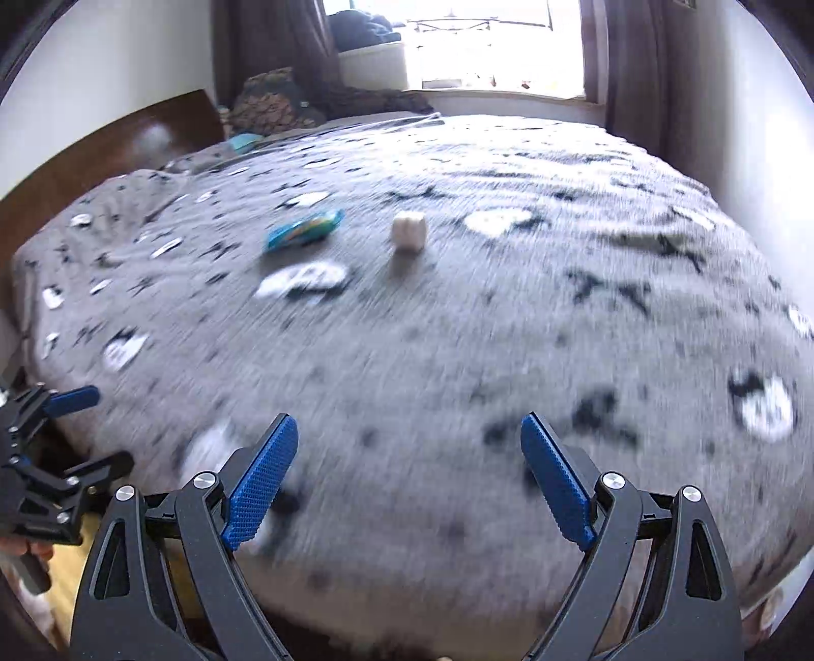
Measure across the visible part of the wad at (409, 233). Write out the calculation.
Actual size: about 3.5 cm
Endpoints: (390, 233), (428, 233)
Size in the image = 428 - 390 = 38 px
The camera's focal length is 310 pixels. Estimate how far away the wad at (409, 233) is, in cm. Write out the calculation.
Depth = focal length * actual size / size in the image = 310 * 3.5 / 38 = 28.6 cm
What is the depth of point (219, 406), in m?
0.179
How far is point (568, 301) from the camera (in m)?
0.208
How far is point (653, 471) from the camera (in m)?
0.111
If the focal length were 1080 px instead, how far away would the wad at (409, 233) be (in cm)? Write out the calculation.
Depth = focal length * actual size / size in the image = 1080 * 3.5 / 38 = 99.5 cm
